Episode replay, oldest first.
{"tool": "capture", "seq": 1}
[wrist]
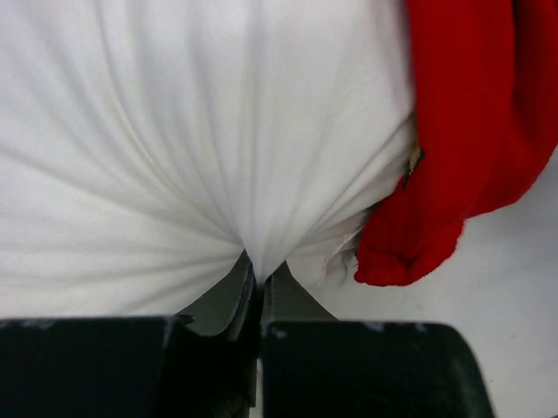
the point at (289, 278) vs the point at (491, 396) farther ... the point at (491, 396)
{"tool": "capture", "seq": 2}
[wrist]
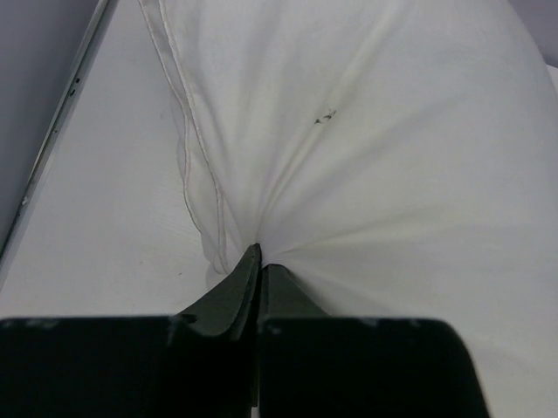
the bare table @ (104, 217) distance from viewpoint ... 39.2 centimetres
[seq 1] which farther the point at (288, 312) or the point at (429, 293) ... the point at (429, 293)
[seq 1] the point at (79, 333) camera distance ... 3.2 centimetres
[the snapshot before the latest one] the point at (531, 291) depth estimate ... 39.8 centimetres
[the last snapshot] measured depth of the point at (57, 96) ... 42.0 centimetres
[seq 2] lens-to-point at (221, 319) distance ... 7.3 centimetres
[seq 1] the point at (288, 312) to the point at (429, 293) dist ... 34.9 centimetres
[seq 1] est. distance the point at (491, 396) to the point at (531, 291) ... 13.0 centimetres
